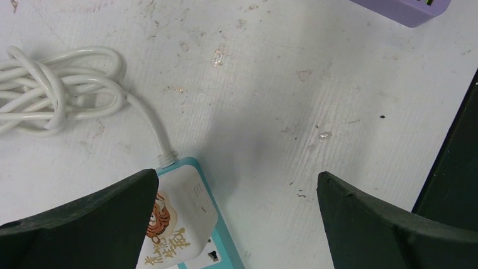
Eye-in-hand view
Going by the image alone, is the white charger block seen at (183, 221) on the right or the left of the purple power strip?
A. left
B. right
A
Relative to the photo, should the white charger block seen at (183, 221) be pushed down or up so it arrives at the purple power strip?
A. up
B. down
A
